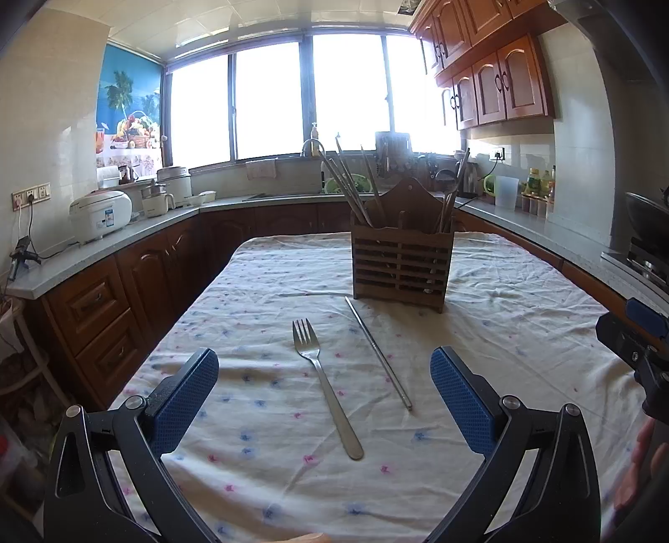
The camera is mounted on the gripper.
Depth comparison of the spot at pixel <233, 408> and the wooden slatted utensil holder @ <402, 259>: the farther is the wooden slatted utensil holder @ <402, 259>.
The steel chopstick @ <378, 353> lies at roughly 27.7 centimetres from the camera.
The z-distance from the camera to the steel fork @ <324, 382> is 23.9 centimetres.
The 3D distance between the wooden slatted utensil holder @ <402, 259> and the steel fork @ <324, 382> comes to 20.0 centimetres.
Comparing the spot at pixel <399, 485> and the floral tablecloth @ <259, 317>, the smaller distance from the camera belongs to the spot at pixel <399, 485>.
The depth of the spot at pixel <137, 235> is 88.0 centimetres.
By my estimate, the spot at pixel <216, 334> is 32.1 centimetres from the camera.
